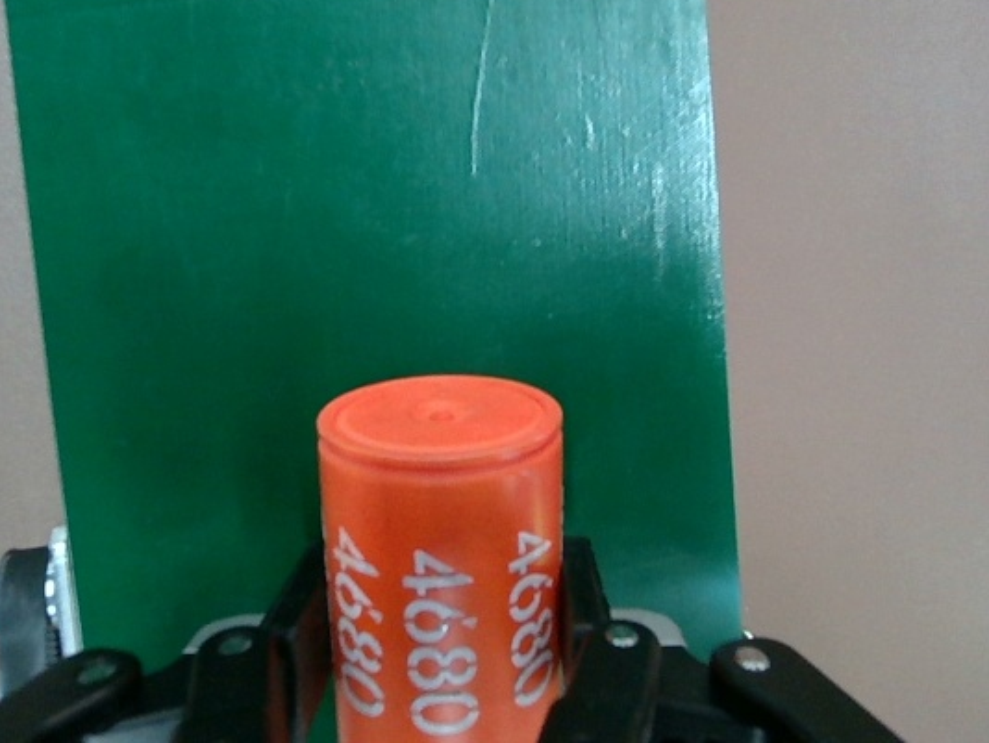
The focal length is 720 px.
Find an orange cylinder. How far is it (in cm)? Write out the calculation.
Location: (441, 465)
Opposite edges: (326, 559), (560, 559)
Apparent size = 560 - 326 = 234 px
Physical size ≈ 4.2 cm
Depth = focal length * physical size / apparent size = 720 * 4.2 / 234 = 12.9 cm
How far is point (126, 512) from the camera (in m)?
0.147
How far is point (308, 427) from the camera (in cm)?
15.1
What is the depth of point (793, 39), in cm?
26.3
